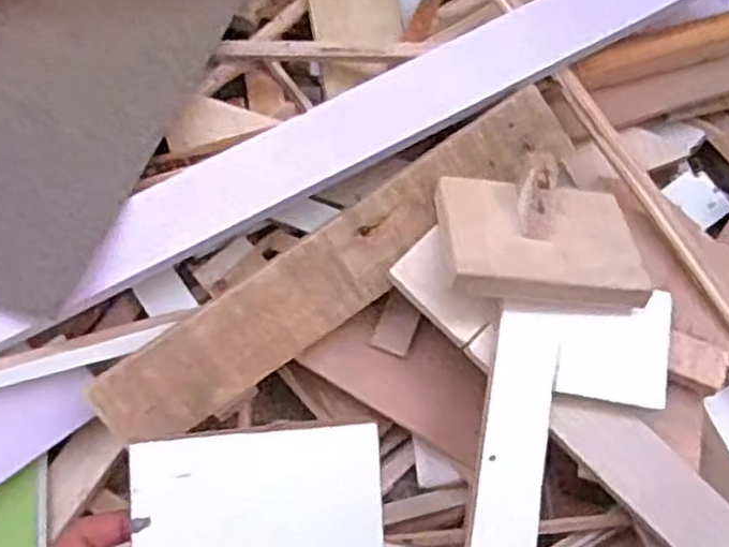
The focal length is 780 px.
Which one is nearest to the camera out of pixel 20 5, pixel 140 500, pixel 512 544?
pixel 140 500

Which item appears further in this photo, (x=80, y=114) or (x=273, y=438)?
(x=80, y=114)

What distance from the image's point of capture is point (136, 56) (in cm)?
59.1

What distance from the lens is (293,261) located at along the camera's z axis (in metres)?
0.520

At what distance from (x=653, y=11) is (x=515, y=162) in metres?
0.158

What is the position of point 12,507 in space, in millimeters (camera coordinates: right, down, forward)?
(-251, 168, 573)

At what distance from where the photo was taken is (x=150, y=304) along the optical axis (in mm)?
573

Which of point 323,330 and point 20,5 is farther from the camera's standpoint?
point 20,5

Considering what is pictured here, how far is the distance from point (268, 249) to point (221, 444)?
8.35 inches

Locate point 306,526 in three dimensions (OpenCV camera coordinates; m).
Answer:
(-0.030, 0.133, 0.414)

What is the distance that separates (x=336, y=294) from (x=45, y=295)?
0.183 meters

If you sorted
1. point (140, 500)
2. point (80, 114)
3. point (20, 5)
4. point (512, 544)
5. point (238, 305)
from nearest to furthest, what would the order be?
point (140, 500)
point (512, 544)
point (238, 305)
point (80, 114)
point (20, 5)

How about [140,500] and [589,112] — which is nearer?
[140,500]

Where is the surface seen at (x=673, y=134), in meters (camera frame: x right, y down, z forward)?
(0.254, -0.114, 0.629)

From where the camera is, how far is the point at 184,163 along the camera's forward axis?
56.1cm

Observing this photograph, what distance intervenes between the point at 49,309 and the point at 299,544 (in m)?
0.220

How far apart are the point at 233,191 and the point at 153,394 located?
14.5cm

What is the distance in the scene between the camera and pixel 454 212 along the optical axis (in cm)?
49.3

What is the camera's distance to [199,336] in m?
0.509

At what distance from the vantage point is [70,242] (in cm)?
52.1

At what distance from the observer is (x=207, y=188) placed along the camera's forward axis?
0.538m

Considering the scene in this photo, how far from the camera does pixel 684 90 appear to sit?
2.050 ft

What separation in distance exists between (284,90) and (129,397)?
29.2 cm
